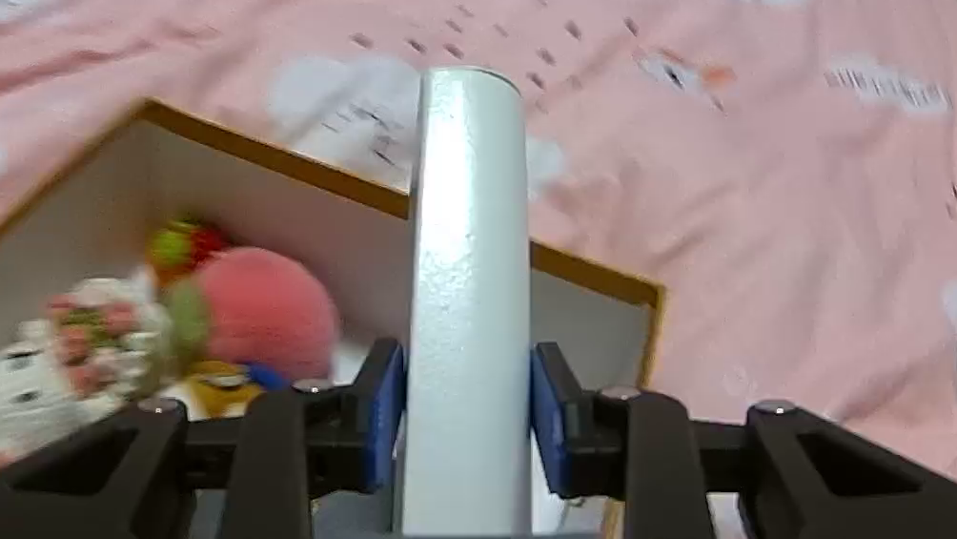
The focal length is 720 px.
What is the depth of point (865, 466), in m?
0.071
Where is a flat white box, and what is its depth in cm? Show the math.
Position in the image: (470, 271)
Edges: (410, 301), (530, 302)
Span in pixels = √((530 - 410)² + (302 - 301)²) = 120 px
Physical span ≈ 2.2 cm
Depth = focal length · physical span / span in pixels = 720 · 2.2 / 120 = 13.2 cm
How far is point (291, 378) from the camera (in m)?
0.340
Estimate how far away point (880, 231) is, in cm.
45.0
